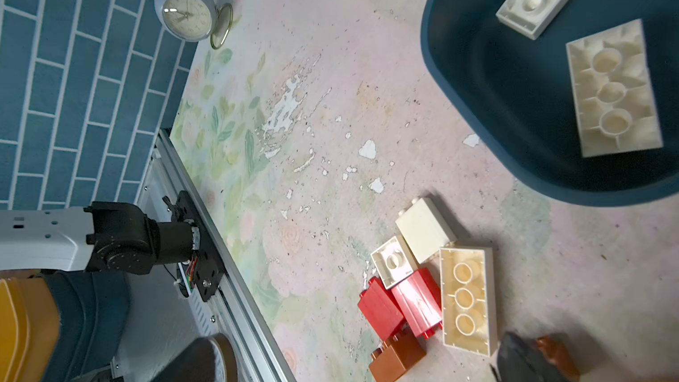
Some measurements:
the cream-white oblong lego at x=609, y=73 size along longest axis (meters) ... 0.064
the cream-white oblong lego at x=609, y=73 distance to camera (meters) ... 0.167
